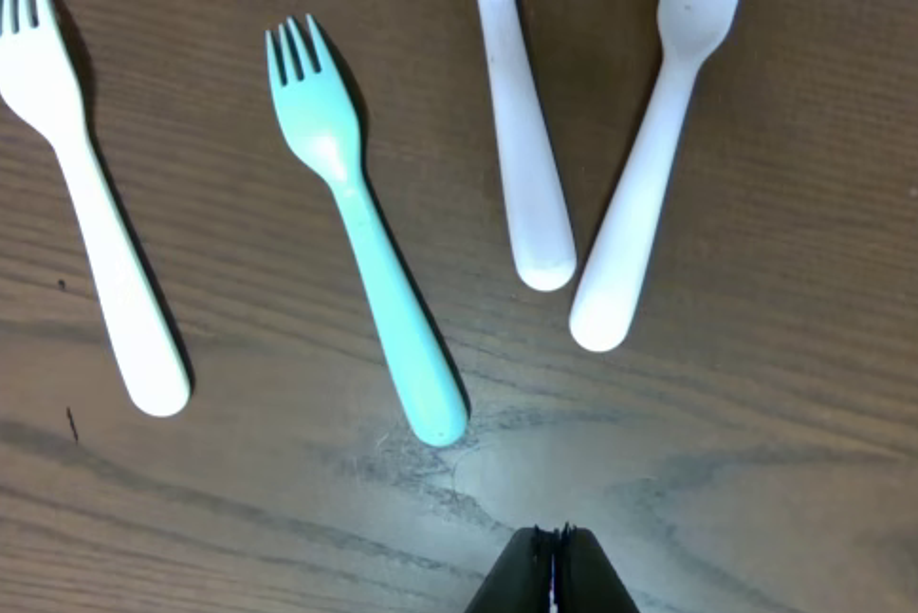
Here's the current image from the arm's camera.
### In the picture from the camera on the wrist, what's the up/down difference between the white handle located at 537,219 and the gripper's direction line?
That's 1.6 cm up, gripper frame.

### By how much should the gripper move forward to bring its tips level with the white handle located at 537,219?
Approx. 14.2 cm.

### With 30 cm more along my pointing direction, would I still be short of the white fork located at 29,55? Answer yes or no.
no

### sideways offset the white fork located at 29,55 vs gripper
Estimate: 17.4 cm to the left.

### How far laterally do the gripper fingers have to travel to be aligned with the white handle located at 537,219?
Best guess: 0.2 cm to the left.

### If you want to line up with the teal fork located at 315,111, is it a left or a right move?
I'd say left.

### Would the gripper still be short of the teal fork located at 315,111 after advancing 30 cm in the direction it points? Answer yes or no.
no

